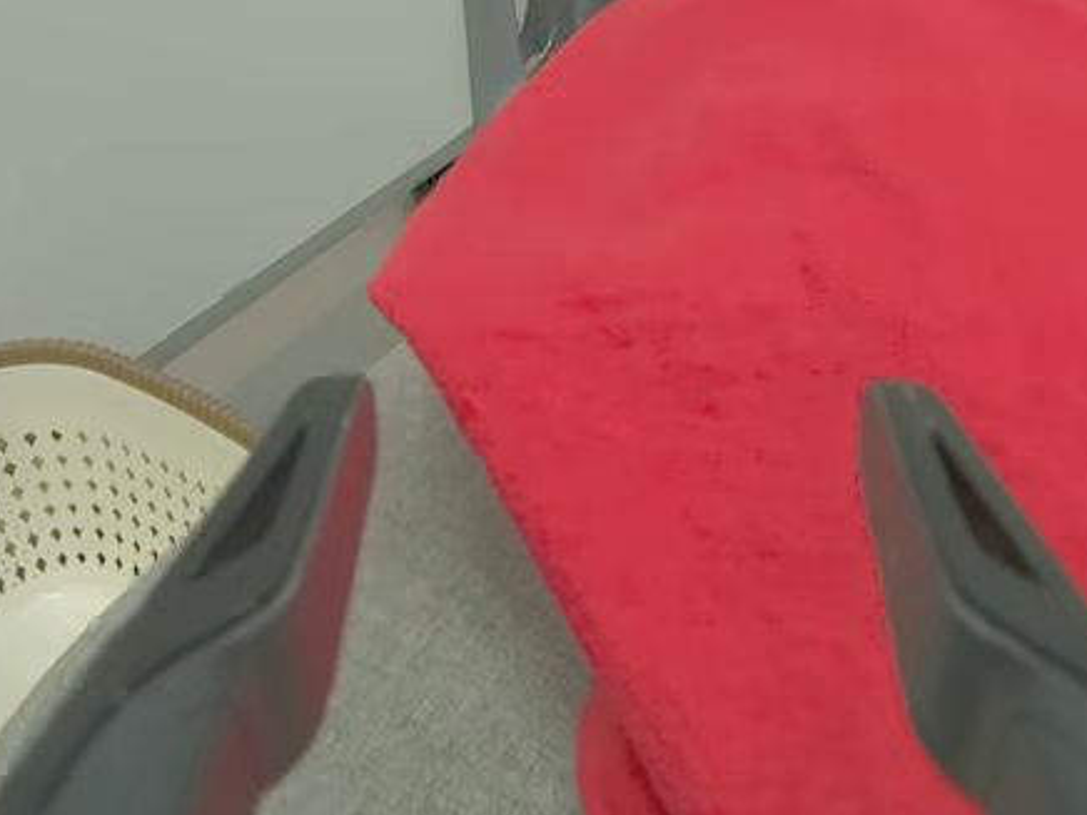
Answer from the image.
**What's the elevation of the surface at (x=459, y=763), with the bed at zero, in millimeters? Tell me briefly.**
Relative to the bed, the height of the surface at (x=459, y=763) is 0 millimeters.

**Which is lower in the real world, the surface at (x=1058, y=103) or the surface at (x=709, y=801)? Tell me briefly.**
The one that's lower is the surface at (x=709, y=801).

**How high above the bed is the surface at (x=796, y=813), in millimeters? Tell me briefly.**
The surface at (x=796, y=813) is 30 millimeters above the bed.

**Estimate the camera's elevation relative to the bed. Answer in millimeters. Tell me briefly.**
The lens's height over the bed is 191 millimeters.

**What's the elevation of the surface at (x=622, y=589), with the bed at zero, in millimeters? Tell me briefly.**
Relative to the bed, the height of the surface at (x=622, y=589) is 41 millimeters.

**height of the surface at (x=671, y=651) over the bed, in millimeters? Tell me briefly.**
Measured up from the bed, the surface at (x=671, y=651) is at 37 millimeters.

